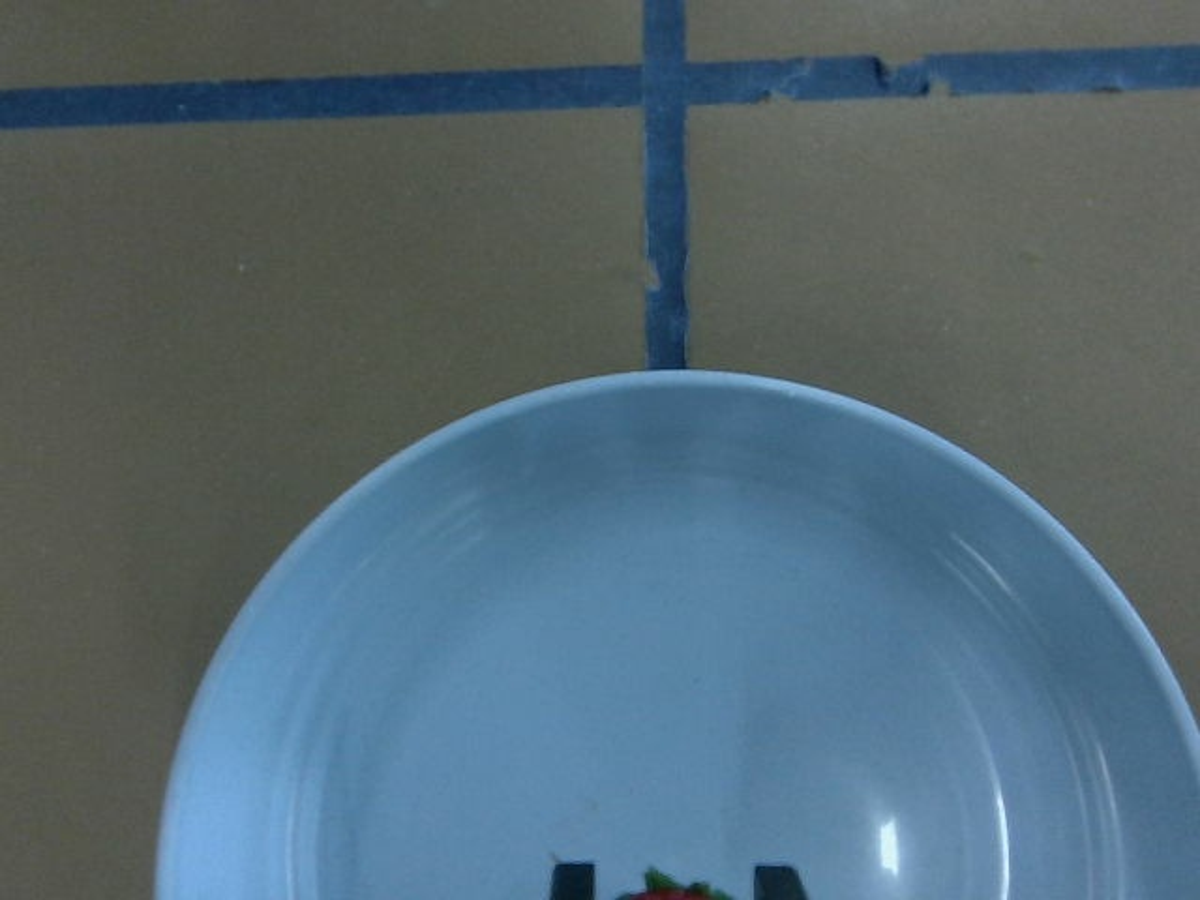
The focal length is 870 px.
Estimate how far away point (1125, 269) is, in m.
0.185
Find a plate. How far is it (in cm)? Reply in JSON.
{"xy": [694, 623], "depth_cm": 18.4}
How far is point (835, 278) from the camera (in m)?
0.190
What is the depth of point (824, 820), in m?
0.181
